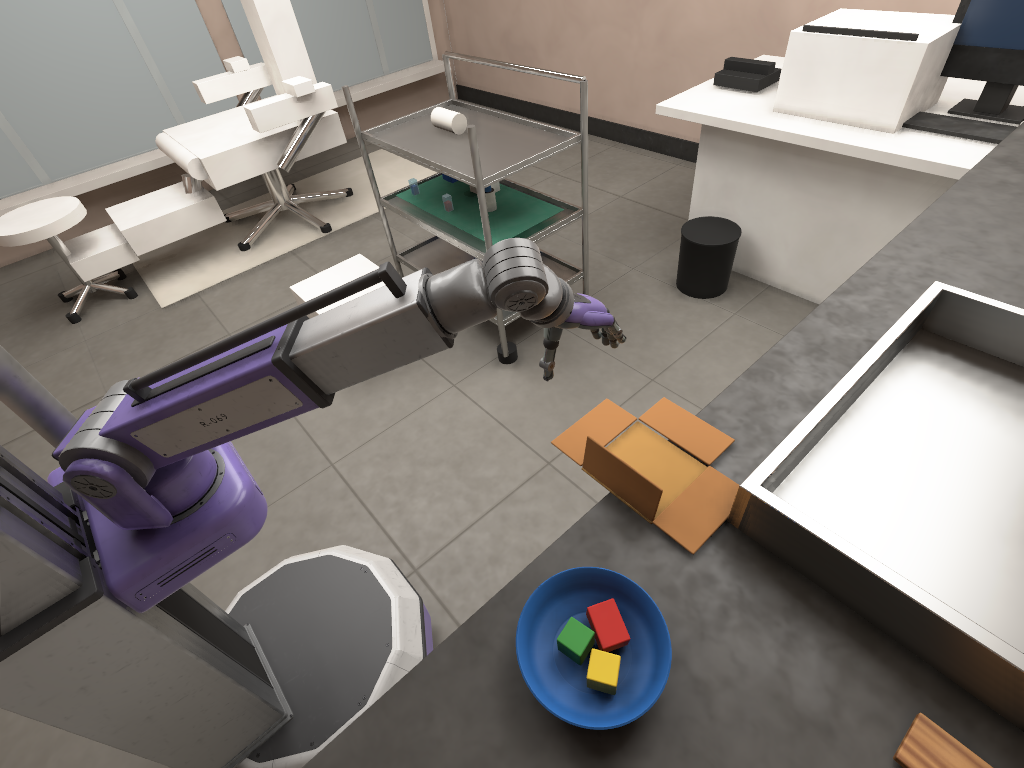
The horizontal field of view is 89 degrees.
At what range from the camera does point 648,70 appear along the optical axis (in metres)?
3.535

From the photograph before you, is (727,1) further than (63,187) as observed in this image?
No

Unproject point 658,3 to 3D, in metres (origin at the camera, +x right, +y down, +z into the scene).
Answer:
(0.913, -2.370, 3.249)

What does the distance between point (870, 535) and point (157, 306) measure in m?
3.497

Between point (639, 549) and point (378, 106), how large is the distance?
16.677 feet

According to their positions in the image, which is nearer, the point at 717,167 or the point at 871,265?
the point at 871,265

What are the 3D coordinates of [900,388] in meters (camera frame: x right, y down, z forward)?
(0.661, 0.008, 0.887)

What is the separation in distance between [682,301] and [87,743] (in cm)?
266.9

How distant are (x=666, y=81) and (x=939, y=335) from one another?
3175mm

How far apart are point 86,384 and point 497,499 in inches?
86.88

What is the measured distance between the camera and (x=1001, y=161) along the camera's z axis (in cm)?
140.3

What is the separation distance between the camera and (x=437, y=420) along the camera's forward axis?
2149mm

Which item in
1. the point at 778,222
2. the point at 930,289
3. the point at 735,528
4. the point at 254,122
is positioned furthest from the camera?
the point at 254,122

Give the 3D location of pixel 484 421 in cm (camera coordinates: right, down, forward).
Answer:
(-11.2, 15.2, 211.8)

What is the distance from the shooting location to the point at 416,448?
205.5 cm

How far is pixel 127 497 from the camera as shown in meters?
0.745

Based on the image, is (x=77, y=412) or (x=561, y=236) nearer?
(x=77, y=412)

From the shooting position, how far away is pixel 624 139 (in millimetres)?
3963

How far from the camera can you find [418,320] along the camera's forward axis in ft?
1.953

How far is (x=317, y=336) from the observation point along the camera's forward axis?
2.081 ft

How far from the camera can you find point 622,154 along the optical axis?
12.631 ft

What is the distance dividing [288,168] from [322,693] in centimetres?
282.5

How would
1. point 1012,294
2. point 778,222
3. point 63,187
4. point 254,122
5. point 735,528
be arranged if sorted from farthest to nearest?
point 63,187 > point 254,122 > point 778,222 > point 1012,294 > point 735,528
